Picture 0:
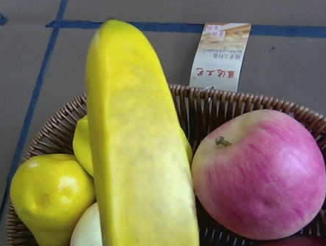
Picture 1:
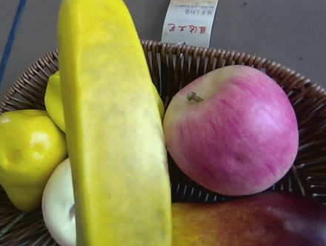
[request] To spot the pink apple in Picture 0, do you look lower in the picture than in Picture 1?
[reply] yes
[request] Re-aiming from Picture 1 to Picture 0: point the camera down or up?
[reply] up
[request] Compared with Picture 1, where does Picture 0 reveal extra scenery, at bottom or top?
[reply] top
